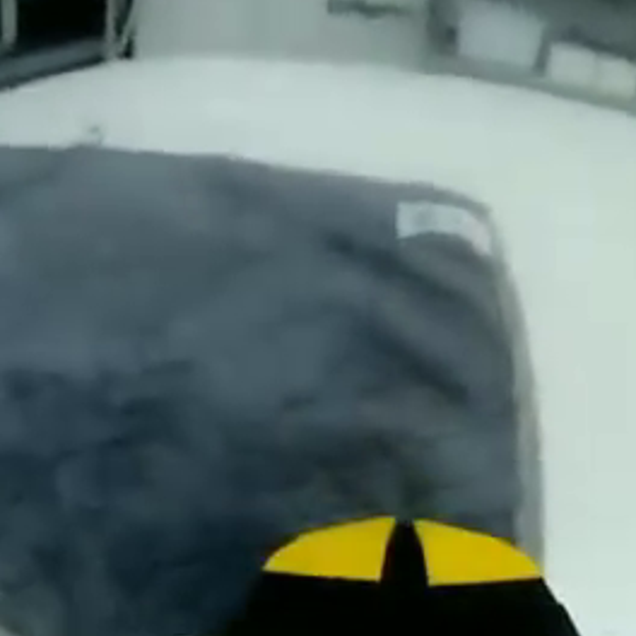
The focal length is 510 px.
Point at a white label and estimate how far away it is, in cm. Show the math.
Location: (417, 218)
Endpoints: (399, 214), (493, 236)
Apparent size = √((493 − 399)² + (236 − 214)²) = 97 px
True size ≈ 5.3 cm
Distance = focal length × true size / apparent size = 510 × 5.3 / 97 = 27.9 cm
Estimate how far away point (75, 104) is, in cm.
58.1
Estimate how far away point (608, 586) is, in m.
0.109
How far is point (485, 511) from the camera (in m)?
0.123
